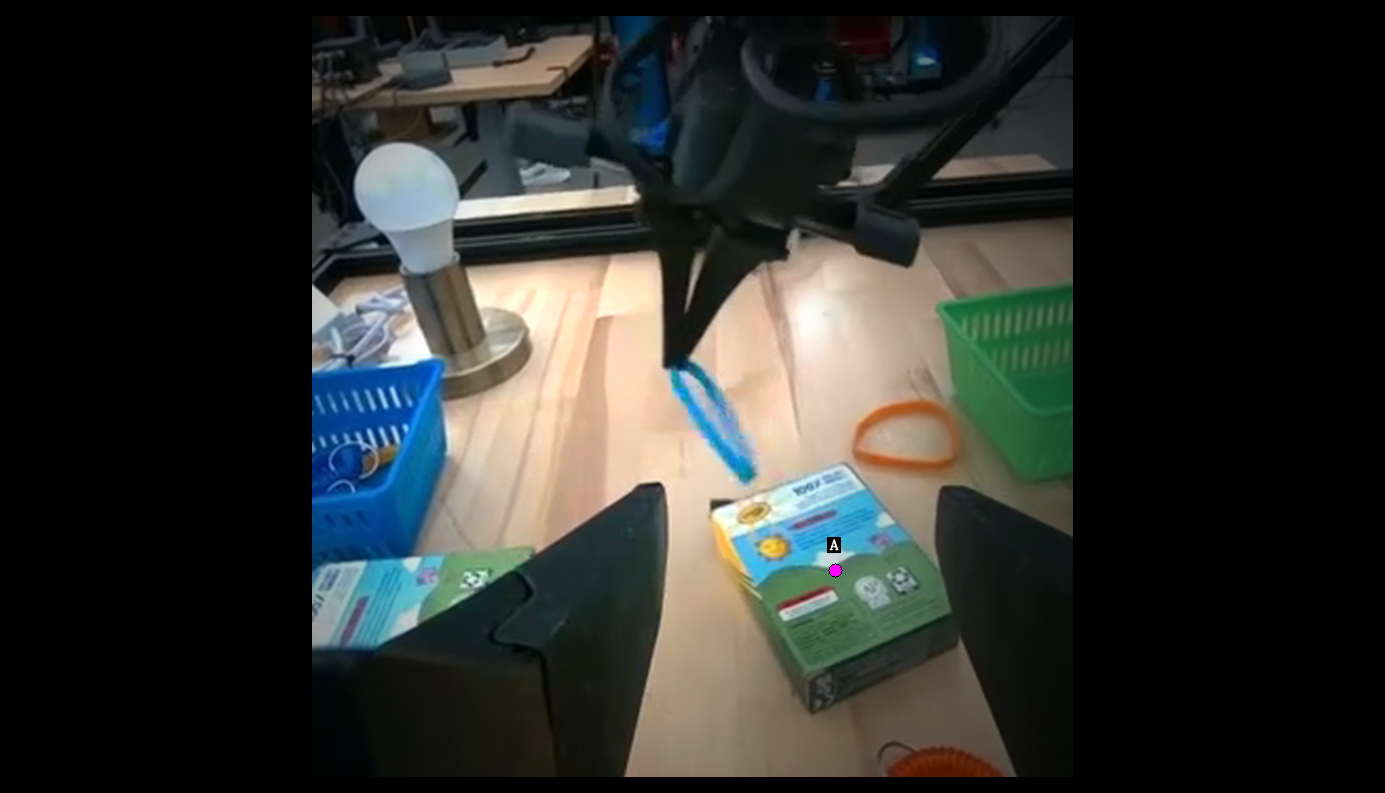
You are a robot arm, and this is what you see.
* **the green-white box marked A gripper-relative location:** 2.7 centimeters right; 10.8 centimeters down; 14.7 centimeters forward
